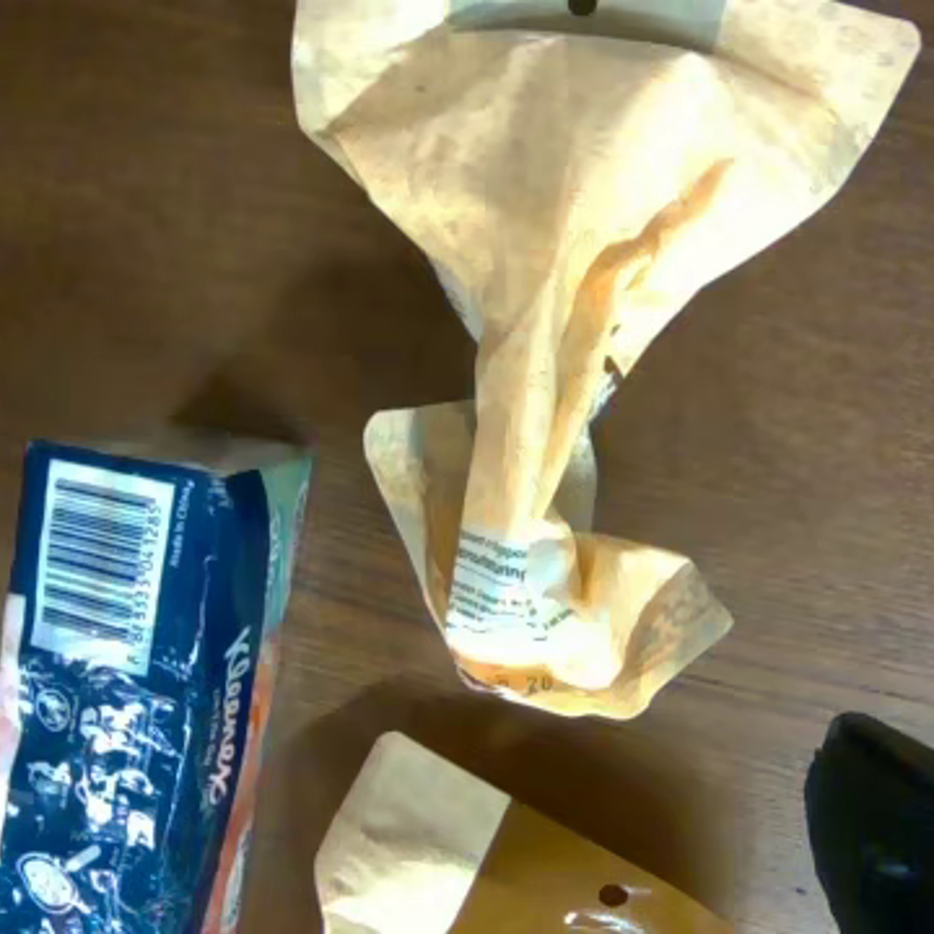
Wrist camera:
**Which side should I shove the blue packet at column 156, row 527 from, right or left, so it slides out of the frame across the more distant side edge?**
left

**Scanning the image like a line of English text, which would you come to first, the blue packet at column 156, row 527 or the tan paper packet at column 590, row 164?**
the blue packet

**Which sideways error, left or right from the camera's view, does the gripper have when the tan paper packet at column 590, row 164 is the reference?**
left

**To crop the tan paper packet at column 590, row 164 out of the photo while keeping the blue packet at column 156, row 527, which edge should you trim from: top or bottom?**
top

